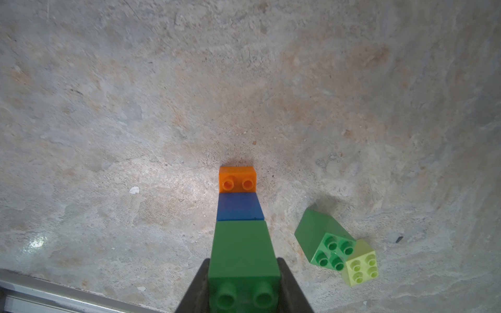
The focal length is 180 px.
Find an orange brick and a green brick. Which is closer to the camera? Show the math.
Orange brick: at (237, 177), depth ≈ 14.3 cm
Green brick: at (244, 272), depth ≈ 7.6 cm
Comparison: 7.6 < 14.3
Closer to the camera: green brick
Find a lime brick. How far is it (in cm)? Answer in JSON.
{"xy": [361, 271], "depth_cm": 18.7}
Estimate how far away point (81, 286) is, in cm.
18.7
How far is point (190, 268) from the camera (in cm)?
19.2
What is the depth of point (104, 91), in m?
0.139
